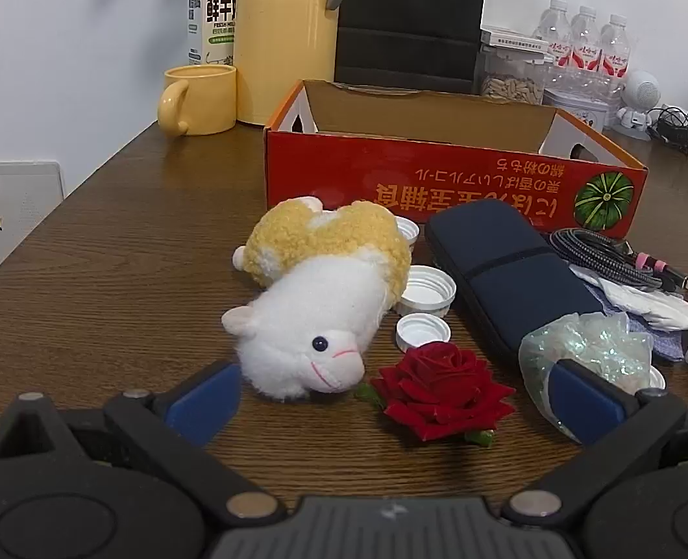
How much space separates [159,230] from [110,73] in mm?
641

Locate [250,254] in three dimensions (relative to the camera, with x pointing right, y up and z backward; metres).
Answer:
(-0.055, 0.014, -0.282)

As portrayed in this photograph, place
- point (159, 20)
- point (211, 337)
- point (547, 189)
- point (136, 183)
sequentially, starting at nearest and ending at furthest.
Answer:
point (211, 337) < point (547, 189) < point (136, 183) < point (159, 20)

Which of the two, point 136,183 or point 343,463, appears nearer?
point 343,463

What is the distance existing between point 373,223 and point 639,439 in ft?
0.623

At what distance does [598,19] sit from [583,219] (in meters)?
0.608

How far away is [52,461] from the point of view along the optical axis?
0.066 metres

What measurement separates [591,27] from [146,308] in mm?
861

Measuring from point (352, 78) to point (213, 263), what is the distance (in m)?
0.491

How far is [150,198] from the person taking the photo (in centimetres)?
41.2

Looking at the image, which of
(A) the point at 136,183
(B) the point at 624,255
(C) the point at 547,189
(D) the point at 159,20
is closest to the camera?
(B) the point at 624,255

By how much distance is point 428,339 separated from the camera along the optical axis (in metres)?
0.258

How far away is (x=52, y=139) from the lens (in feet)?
2.851

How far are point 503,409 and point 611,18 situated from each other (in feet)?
2.764

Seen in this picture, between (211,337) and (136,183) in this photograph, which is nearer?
(211,337)

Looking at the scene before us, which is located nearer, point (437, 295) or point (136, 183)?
point (437, 295)

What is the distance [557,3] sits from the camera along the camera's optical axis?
69.0 cm

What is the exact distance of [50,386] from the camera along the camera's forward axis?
220mm

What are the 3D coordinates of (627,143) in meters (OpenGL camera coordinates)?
(0.496, 0.234, -0.723)

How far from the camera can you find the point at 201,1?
58.0 centimetres

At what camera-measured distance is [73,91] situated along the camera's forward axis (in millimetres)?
817

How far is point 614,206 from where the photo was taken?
37.2cm

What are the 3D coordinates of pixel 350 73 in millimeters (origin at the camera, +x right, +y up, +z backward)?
(5, 317, -701)
